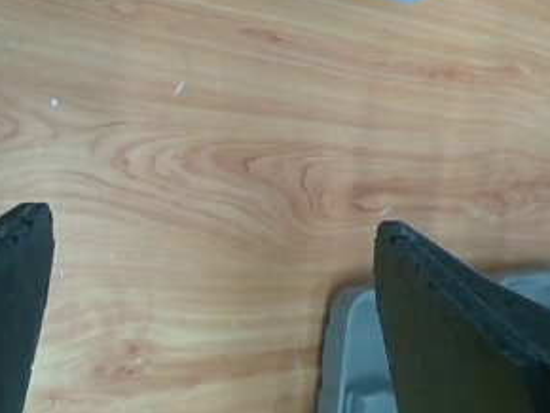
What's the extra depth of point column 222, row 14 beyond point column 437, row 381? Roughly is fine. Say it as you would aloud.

twenty-six centimetres

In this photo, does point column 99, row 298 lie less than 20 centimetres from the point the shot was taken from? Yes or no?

no

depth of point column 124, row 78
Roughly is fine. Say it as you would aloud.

thirty-four centimetres

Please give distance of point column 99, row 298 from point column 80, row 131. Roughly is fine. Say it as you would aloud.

eight centimetres

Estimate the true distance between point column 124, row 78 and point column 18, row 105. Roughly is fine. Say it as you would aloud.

five centimetres

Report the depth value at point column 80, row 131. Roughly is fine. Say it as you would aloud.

thirty-three centimetres

